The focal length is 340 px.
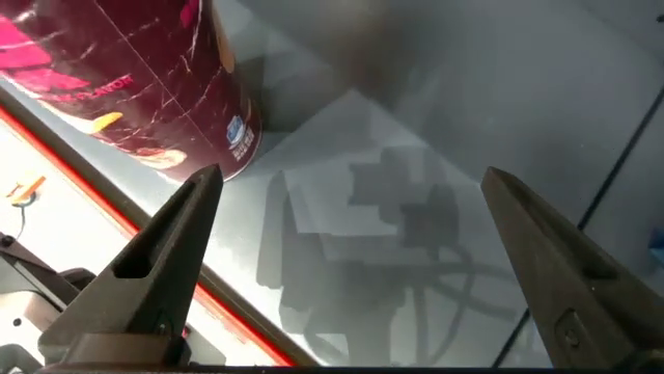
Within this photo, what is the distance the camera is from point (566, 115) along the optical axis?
22.9 cm

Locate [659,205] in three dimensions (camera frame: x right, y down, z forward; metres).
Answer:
(0.213, 0.012, 0.219)

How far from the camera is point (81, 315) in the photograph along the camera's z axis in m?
0.065

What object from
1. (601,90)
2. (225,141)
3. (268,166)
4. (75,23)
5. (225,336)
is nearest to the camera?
(75,23)

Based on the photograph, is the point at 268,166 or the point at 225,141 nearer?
the point at 225,141

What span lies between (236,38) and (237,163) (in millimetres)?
92

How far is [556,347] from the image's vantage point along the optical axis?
8.2 centimetres

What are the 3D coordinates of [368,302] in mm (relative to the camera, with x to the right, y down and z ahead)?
(22, 65, 189)

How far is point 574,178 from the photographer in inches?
8.60

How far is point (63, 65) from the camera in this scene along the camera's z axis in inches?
3.07

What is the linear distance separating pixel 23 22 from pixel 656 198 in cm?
31.5

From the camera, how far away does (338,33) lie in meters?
0.229

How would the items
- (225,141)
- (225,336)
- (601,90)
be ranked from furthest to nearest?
1. (601,90)
2. (225,336)
3. (225,141)

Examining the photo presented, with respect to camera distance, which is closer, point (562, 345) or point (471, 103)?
point (562, 345)

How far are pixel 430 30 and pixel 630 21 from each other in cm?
12.3

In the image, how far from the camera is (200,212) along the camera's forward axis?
10.0 centimetres

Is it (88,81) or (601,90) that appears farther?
(601,90)

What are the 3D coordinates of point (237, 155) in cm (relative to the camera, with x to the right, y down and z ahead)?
(-5.0, -1.6, 18.1)

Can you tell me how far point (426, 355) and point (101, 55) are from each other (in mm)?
194

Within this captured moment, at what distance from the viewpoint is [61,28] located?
7.0 centimetres

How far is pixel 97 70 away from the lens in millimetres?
83

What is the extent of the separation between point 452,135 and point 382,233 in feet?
0.260

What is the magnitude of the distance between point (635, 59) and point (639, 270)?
0.140 metres
